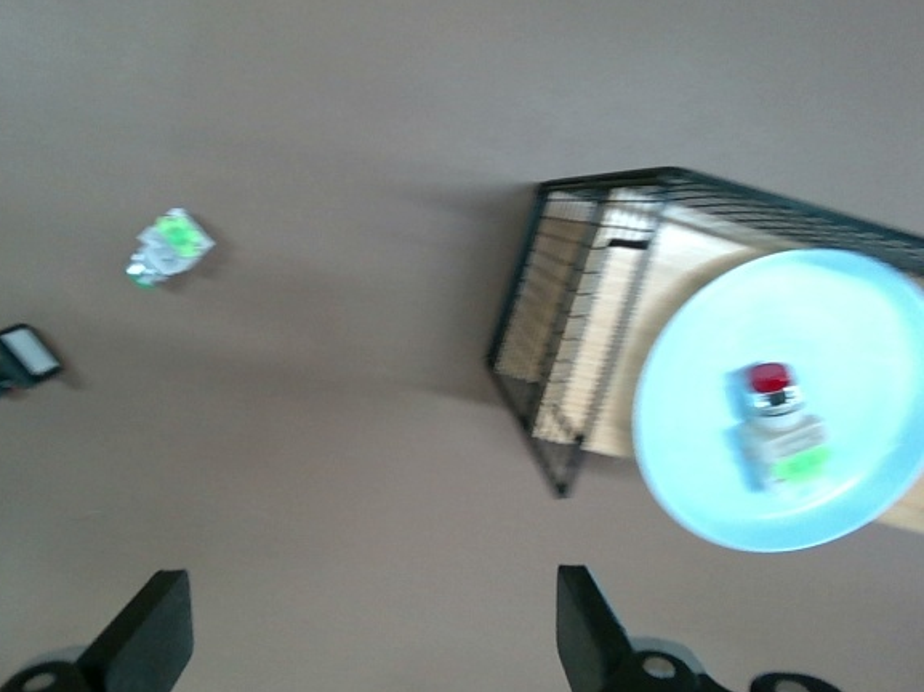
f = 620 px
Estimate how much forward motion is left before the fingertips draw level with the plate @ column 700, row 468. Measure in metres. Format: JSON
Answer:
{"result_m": 0.211}
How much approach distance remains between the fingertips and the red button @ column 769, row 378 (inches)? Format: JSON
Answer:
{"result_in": 7.4}
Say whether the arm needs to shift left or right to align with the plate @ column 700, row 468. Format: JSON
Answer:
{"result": "right"}
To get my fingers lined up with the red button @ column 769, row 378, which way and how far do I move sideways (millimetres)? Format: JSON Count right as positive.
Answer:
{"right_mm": 209}
